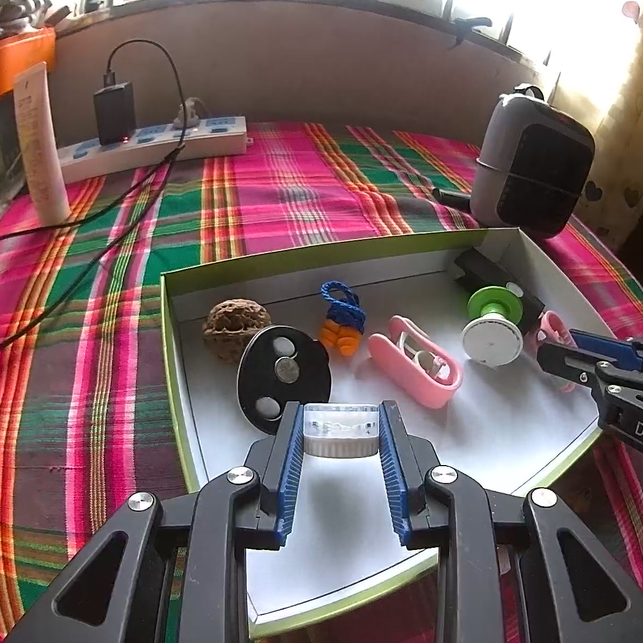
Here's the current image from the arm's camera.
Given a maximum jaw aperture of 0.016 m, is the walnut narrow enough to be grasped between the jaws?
No
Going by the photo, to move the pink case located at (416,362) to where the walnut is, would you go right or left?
Left
